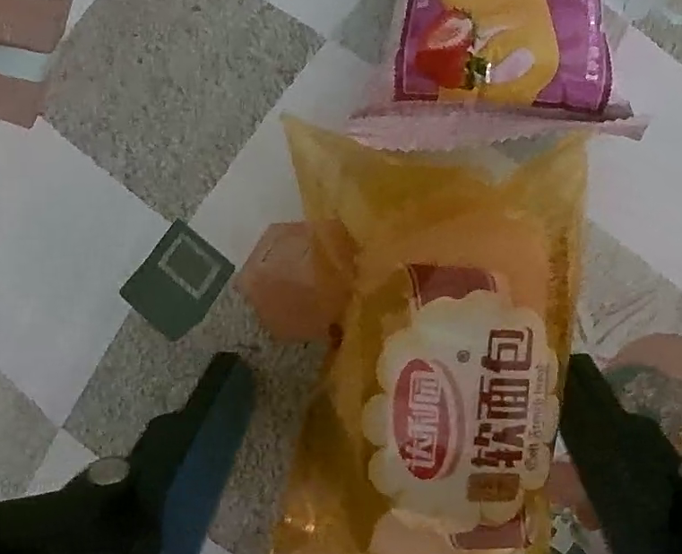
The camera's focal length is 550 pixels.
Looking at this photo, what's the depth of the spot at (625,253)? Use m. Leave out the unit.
0.129
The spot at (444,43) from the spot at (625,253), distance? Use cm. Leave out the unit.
7.3
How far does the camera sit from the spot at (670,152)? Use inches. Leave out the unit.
5.1
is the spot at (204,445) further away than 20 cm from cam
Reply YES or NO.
NO
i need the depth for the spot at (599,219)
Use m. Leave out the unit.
0.130
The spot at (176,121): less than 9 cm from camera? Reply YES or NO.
NO
